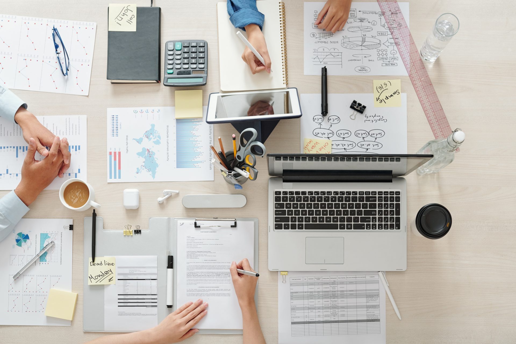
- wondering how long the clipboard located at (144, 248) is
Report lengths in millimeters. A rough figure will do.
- 488 millimetres.
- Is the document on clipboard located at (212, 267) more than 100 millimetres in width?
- Yes.
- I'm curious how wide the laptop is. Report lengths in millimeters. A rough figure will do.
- 365 millimetres.
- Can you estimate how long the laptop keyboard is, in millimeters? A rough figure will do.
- 334 millimetres.
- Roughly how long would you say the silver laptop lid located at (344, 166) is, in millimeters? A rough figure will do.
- 412 millimetres.
